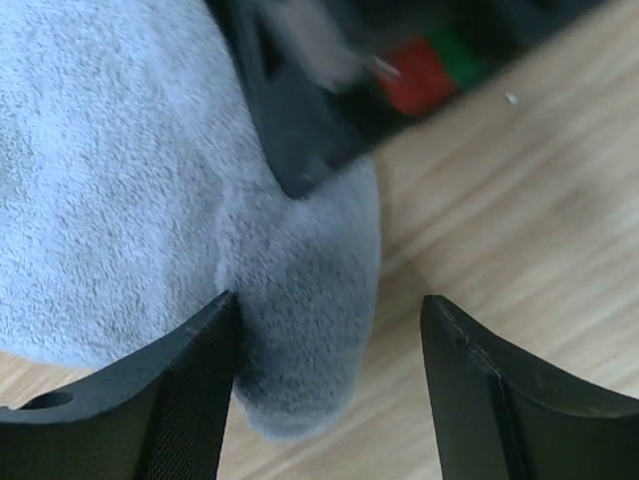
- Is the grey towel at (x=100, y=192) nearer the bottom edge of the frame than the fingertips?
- No.
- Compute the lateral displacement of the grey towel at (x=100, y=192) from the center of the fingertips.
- Left by 2.7 inches.
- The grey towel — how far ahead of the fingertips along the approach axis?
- ~1.2 inches.
